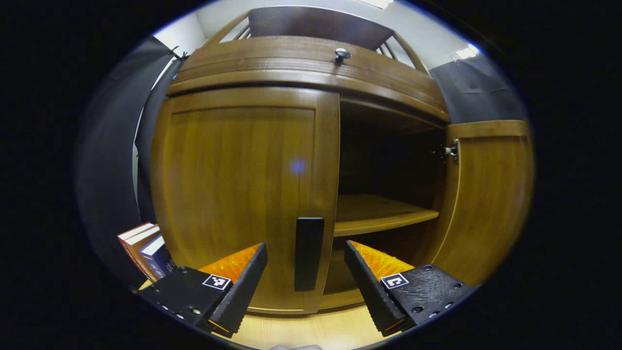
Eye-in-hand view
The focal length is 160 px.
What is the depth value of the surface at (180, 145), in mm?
147 mm from the camera.

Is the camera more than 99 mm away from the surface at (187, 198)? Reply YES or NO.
YES

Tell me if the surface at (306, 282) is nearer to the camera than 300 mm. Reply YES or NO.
YES

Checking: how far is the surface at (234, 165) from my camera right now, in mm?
Around 165 mm.

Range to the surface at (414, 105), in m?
Roughly 0.197 m.

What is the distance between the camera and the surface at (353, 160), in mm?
It's roughly 550 mm from the lens.

